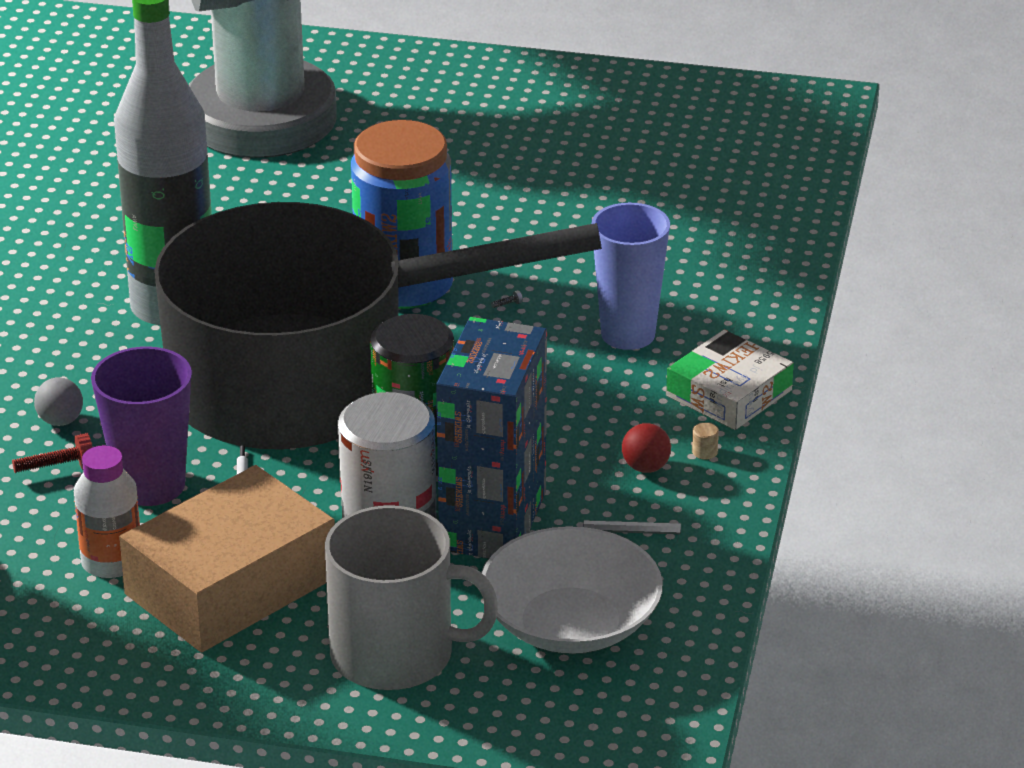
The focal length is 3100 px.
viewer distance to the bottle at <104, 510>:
2.36 meters
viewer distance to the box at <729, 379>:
2.56 meters
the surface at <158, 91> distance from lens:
2.56 meters
